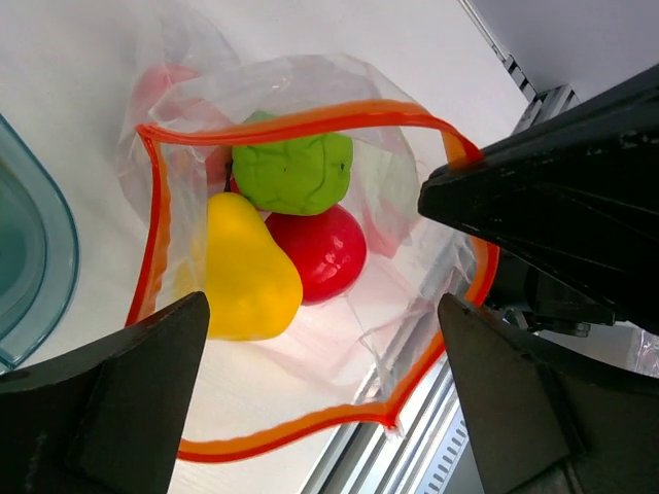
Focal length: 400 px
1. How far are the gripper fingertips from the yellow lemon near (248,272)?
Around 85 millimetres, I'd say.
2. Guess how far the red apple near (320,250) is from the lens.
Approximately 268 millimetres.
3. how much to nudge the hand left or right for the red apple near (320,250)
Estimate: 6 millimetres to the left.
